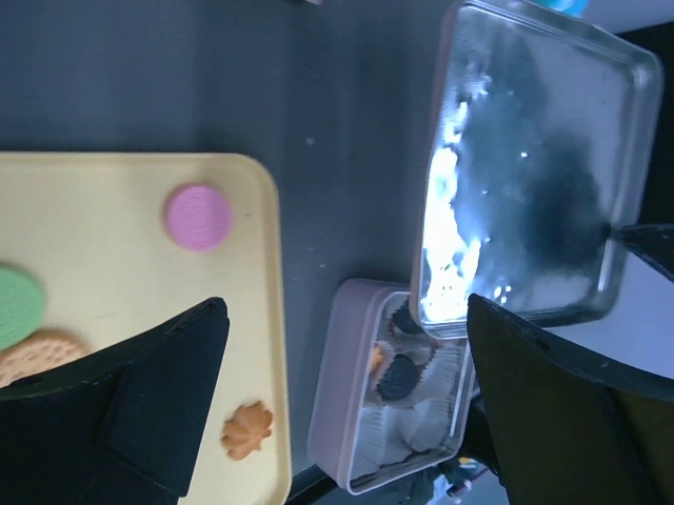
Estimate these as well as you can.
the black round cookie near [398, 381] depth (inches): 16.3
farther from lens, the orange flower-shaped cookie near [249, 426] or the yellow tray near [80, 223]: orange flower-shaped cookie
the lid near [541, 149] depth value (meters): 0.257
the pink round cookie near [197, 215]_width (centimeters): 4.5
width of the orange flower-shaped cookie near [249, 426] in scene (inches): 1.7
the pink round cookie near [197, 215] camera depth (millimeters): 276
